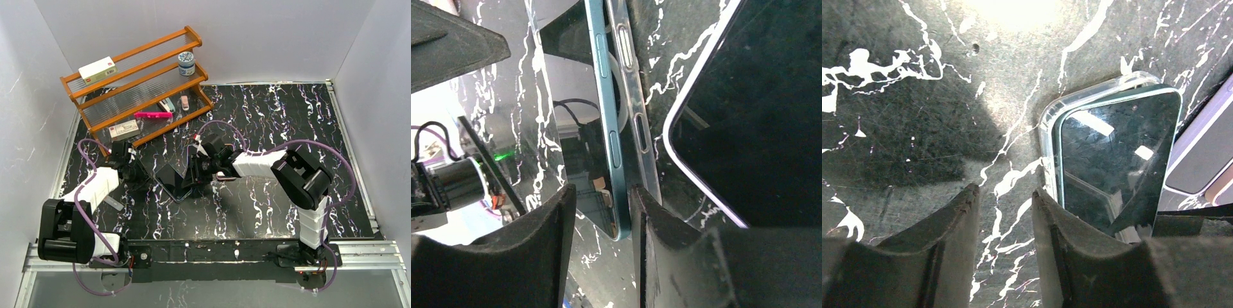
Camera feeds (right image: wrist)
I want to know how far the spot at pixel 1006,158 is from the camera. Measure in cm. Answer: It's roughly 15.8 centimeters from the lens.
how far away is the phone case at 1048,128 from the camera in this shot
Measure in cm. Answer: I'd estimate 15.0 centimeters.
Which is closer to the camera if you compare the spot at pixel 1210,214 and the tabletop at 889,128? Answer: The tabletop at 889,128 is nearer.
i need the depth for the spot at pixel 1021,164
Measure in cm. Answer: Maybe 16.5 centimeters.
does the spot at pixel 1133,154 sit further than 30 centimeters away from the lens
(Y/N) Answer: N
